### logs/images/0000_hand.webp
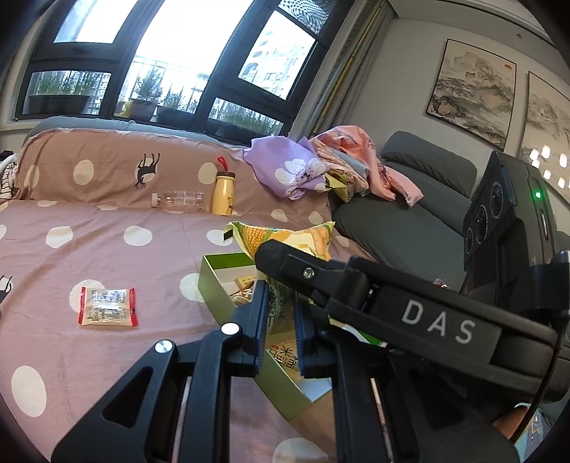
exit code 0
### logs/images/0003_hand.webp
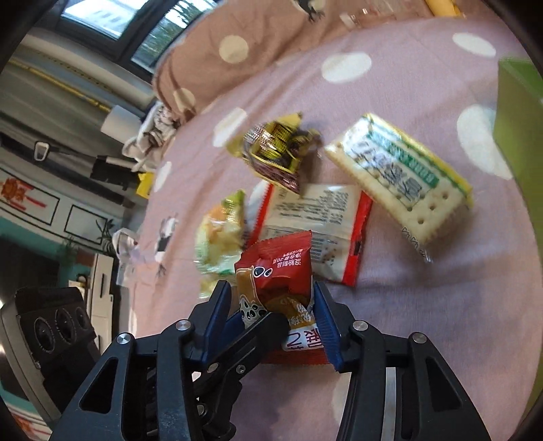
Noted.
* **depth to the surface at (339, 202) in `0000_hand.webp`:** 40 in
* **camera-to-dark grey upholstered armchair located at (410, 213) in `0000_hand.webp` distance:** 33 in
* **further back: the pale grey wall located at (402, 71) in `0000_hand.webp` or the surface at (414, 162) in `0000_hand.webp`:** The pale grey wall located at (402, 71) in `0000_hand.webp`
